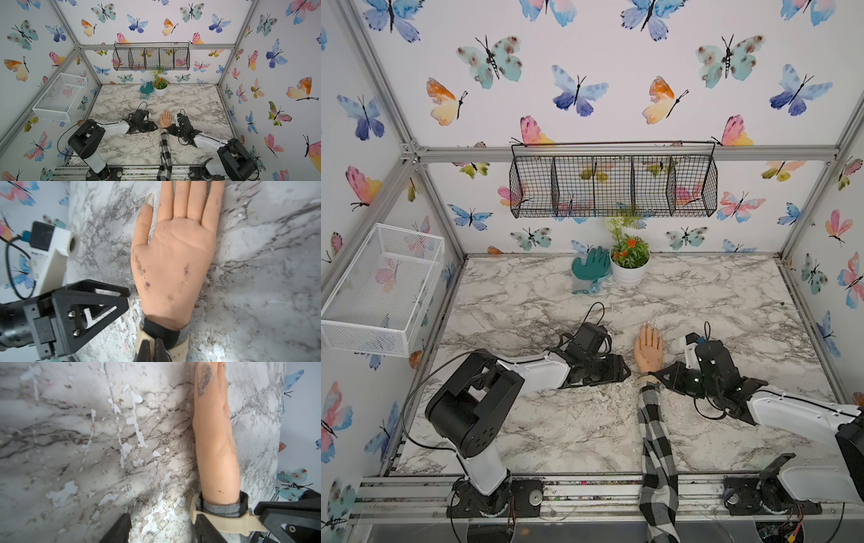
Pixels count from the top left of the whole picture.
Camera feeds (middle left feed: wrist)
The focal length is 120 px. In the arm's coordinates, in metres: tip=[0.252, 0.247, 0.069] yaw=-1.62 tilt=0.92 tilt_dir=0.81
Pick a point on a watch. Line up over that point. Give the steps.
Watch: at (179, 351)
Spot straight below the gripper: (189, 329)
Gap right in the image ~ 0.010 m, ignoring height (the point only appears left of the landing spot because of the viewpoint)
Gap up in the image ~ -0.007 m
Image right, in the arm's axes = (cos(yaw), sin(yaw)) = (cos(-1.62), sin(-1.62)) = (-0.049, -0.999)
Image up, in the arm's axes = (-sin(yaw), cos(yaw)) = (0.999, -0.049)
Move = gap right * image right + gap up * image up = 0.010 * (-0.049, -0.999) + (-0.007) * (0.999, -0.049) = (-0.007, -0.010) m
Target = tip + move = (0.252, 0.247) + (-0.007, -0.010) = (0.245, 0.237) m
Length of the move = sqrt((-0.007)**2 + (-0.010)**2) = 0.012 m
Lined up before the move (within 0.02 m)? 0.012 < 0.02, so yes
